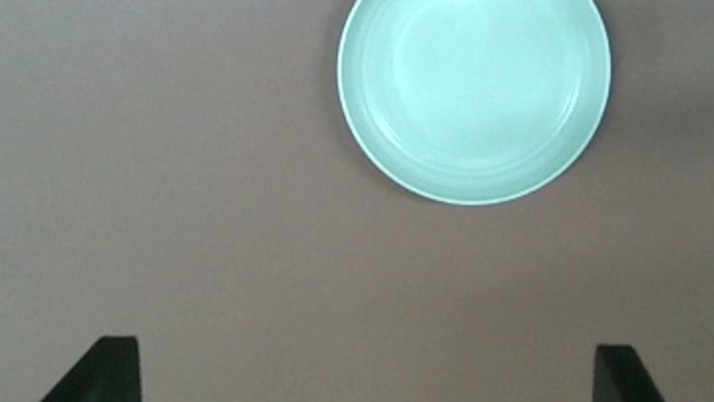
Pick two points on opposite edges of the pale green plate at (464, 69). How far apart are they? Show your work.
Physical span ≈ 18.3 cm
Edges: (339, 69), (609, 69)
Apparent span = 609 − 339 = 270 px
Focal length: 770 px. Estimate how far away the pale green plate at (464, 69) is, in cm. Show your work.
Depth = focal length × physical span ÷ apparent span = 770 × 18.3 ÷ 270 = 52.2 cm
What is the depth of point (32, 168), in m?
0.557
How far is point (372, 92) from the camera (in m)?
0.537
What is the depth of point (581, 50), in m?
0.525
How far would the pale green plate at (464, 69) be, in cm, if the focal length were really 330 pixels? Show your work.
Depth = focal length × physical span ÷ apparent span = 330 × 18.3 ÷ 270 = 22.4 cm
